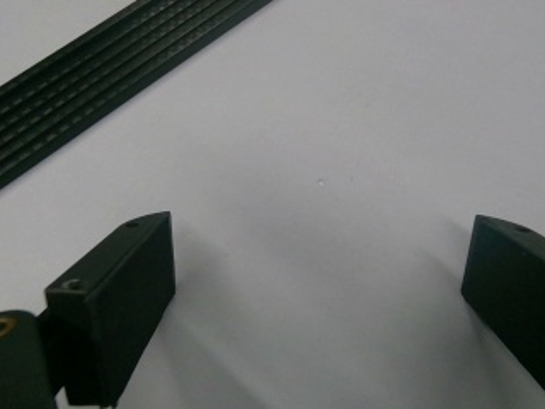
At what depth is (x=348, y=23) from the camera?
0.514 feet

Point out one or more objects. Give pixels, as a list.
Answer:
- slanted ribbed band (75, 109)

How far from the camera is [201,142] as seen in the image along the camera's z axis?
0.419 feet

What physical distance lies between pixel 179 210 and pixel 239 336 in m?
0.042

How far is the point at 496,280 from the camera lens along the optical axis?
0.257ft

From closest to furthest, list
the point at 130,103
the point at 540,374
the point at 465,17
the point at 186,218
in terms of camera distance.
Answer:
the point at 540,374 → the point at 186,218 → the point at 130,103 → the point at 465,17

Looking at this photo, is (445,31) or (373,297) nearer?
(373,297)

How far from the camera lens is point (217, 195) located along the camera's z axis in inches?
4.64

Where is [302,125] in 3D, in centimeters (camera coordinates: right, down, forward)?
(1.1, -2.8, 13.0)

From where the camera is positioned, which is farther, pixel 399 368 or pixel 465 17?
pixel 465 17

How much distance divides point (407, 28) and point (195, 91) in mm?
94

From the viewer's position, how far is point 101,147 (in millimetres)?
127

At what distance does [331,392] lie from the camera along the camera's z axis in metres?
0.091

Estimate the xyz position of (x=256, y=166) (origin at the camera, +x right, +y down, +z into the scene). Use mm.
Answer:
(-5, -13, 123)

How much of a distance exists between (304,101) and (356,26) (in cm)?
4.9

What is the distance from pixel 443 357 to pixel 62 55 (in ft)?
0.538

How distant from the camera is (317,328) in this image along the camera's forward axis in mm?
98

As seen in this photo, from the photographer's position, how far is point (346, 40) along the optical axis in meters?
0.151
